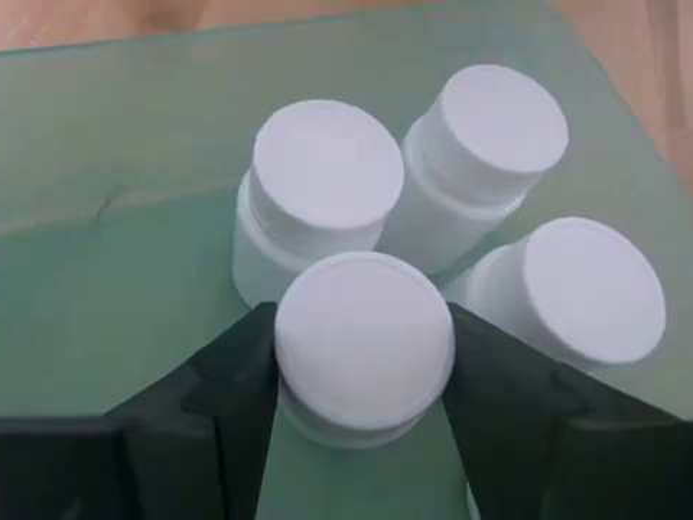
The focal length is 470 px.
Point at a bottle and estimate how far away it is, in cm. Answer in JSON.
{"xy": [485, 143], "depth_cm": 11.8}
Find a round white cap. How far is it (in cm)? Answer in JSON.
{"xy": [363, 319], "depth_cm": 9.4}
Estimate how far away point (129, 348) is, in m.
0.15
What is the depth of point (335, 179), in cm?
10.6
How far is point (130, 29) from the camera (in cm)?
20.5
